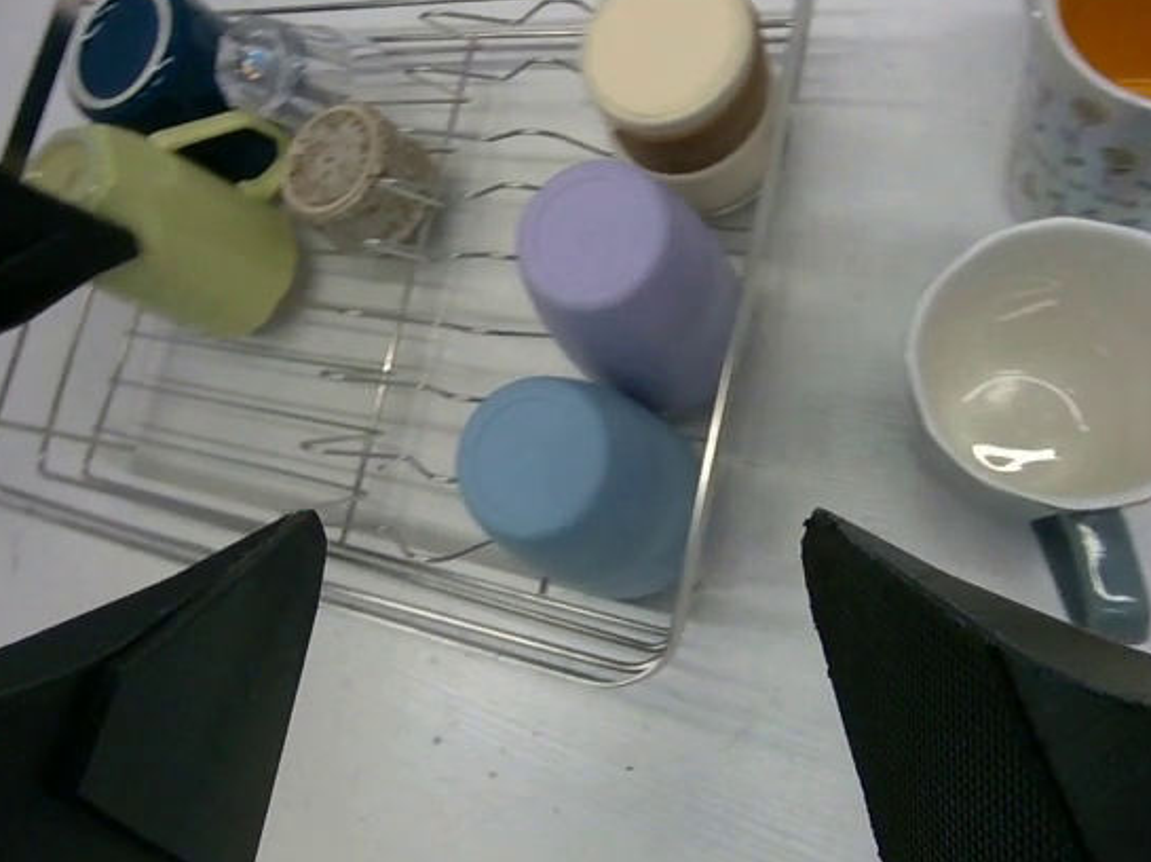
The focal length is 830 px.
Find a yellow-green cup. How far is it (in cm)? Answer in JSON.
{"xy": [214, 269], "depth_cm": 40.3}
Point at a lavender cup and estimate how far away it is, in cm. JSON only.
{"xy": [630, 279], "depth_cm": 25.3}
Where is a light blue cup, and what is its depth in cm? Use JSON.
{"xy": [575, 476], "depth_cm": 24.3}
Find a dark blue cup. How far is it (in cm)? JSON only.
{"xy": [142, 64], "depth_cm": 40.3}
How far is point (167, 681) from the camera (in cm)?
9.0
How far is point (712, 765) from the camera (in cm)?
33.9
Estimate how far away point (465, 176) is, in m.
0.45
